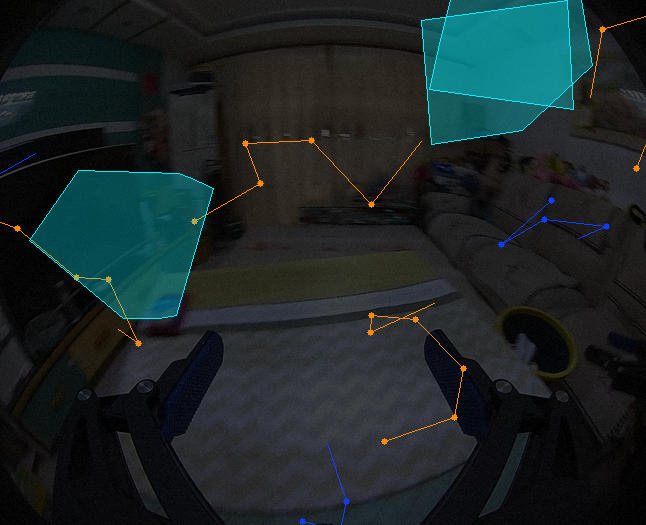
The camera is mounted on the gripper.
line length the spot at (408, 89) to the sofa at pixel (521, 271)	2.44 meters
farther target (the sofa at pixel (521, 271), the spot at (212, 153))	the spot at (212, 153)
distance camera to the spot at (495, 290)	1.12 meters
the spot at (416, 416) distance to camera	0.23 meters
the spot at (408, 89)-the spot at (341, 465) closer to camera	the spot at (341, 465)
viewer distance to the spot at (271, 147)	2.65 meters
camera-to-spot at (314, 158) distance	2.77 meters
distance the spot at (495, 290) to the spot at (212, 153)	2.78 meters
